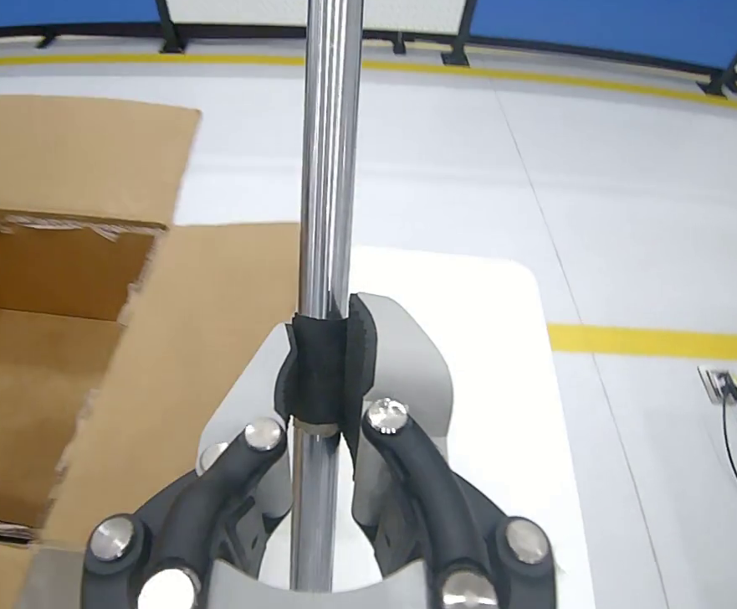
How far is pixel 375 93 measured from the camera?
1.920m

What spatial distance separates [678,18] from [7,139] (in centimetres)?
283.1

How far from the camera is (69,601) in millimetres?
301

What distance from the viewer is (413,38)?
2.119 m

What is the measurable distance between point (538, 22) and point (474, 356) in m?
2.289

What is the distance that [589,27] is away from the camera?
2056mm

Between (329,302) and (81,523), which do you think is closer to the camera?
(329,302)

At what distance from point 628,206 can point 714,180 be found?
21.47 inches

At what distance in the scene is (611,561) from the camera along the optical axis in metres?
0.876

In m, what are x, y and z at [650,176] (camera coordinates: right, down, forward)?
(1.190, -0.534, 1.746)

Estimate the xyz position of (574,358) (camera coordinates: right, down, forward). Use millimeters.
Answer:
(568, 155, 1160)

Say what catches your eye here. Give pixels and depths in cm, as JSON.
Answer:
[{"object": "metal rod", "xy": [332, 116], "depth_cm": 11.3}]

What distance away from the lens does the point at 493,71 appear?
213.3 cm

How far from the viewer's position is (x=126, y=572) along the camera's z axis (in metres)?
0.064

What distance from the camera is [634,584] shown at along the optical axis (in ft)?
2.801

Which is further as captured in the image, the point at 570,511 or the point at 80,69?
the point at 80,69

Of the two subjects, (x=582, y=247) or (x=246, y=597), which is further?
(x=582, y=247)

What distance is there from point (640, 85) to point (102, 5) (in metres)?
2.866
